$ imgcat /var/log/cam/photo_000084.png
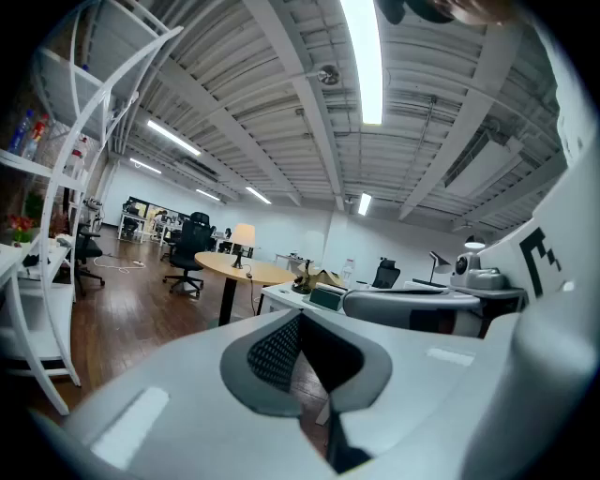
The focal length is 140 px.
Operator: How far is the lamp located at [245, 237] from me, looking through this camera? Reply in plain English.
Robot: 1.05 m, roughly.
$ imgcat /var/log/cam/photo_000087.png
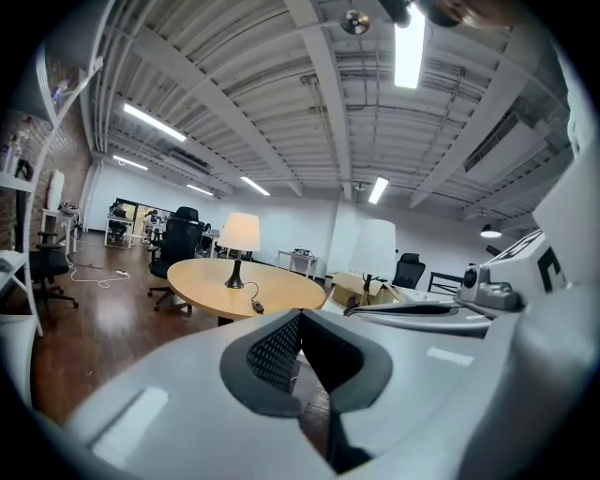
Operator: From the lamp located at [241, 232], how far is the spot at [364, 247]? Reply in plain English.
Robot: Just about 0.50 m.
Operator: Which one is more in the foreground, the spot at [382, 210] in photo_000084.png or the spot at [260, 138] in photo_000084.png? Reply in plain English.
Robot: The spot at [260, 138] in photo_000084.png is closer.
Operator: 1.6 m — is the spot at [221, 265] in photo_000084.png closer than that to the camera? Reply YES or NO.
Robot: YES
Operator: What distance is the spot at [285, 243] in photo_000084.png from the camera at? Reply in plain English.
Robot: About 5.10 m.
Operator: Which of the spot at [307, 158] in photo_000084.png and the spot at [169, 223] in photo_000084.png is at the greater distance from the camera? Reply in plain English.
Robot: The spot at [169, 223] in photo_000084.png.
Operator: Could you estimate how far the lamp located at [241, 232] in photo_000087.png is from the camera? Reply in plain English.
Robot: I'd estimate 0.60 m.
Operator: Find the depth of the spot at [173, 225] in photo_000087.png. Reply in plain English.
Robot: It's roughly 1.47 m from the lens.
